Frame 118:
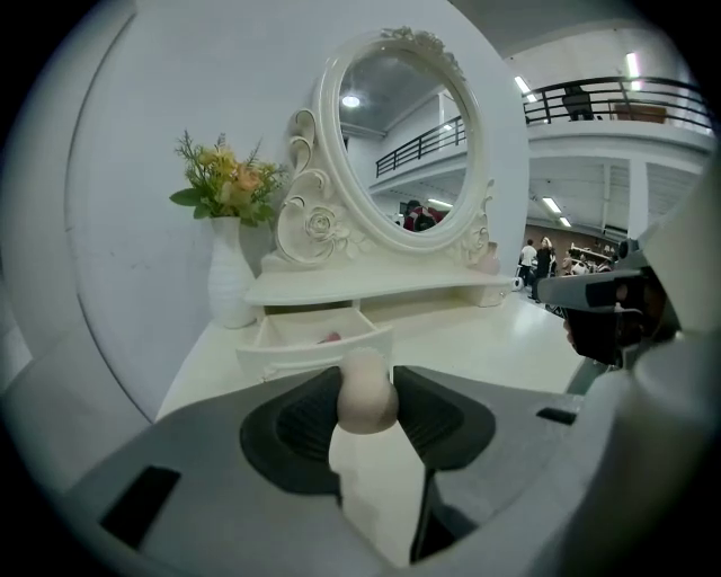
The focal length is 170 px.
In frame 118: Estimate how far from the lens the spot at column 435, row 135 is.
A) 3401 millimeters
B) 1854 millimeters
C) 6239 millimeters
A
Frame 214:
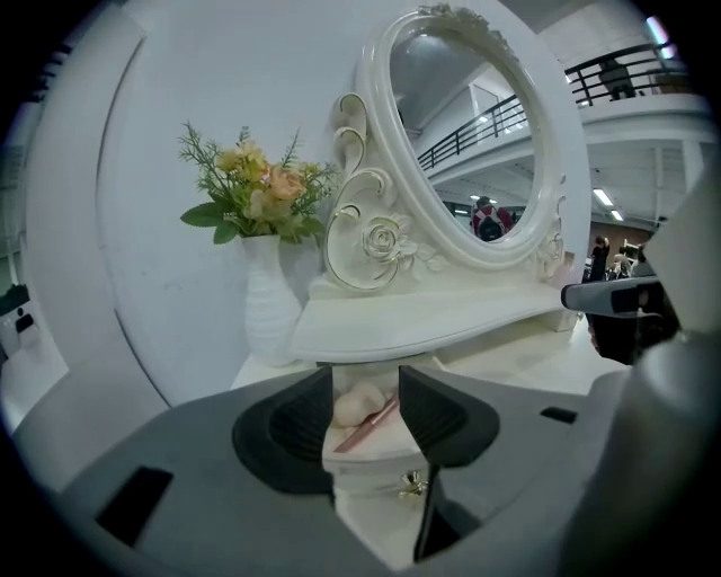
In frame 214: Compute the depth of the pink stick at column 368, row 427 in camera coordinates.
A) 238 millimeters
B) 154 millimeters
B
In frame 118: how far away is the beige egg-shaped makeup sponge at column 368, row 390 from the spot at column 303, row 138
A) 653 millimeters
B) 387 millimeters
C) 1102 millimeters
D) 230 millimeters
B
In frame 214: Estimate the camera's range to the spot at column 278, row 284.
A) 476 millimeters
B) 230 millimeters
B
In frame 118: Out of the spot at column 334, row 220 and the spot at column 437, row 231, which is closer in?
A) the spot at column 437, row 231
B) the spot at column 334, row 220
B
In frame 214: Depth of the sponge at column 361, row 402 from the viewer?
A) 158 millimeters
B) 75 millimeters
A
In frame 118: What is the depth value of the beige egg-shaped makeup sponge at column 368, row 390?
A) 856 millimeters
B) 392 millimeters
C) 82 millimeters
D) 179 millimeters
C
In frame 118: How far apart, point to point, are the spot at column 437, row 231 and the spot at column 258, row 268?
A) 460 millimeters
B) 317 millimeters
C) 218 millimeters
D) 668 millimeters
A
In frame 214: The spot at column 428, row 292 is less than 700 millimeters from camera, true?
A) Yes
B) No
A
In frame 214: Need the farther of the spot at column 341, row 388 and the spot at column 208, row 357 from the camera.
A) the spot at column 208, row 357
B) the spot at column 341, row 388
A
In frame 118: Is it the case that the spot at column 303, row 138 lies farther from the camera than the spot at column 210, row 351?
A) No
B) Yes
B
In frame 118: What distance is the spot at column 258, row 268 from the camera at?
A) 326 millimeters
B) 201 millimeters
A
